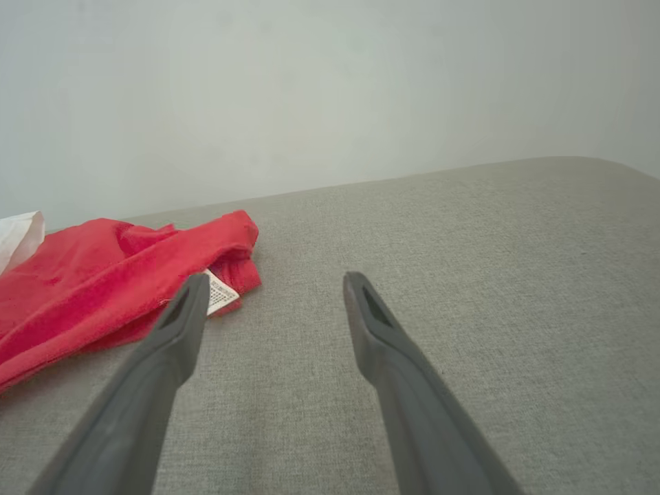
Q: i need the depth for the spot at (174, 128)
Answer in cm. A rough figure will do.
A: 48 centimetres.
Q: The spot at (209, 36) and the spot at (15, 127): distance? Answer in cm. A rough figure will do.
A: 33 centimetres.
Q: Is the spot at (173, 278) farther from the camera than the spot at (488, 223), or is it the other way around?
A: The spot at (488, 223).
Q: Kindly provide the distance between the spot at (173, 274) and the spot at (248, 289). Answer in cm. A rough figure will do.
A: 5 centimetres.
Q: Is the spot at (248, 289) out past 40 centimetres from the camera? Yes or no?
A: No.
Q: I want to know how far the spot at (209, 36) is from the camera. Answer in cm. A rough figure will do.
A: 42 centimetres.
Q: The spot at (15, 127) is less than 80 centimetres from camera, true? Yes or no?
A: Yes.
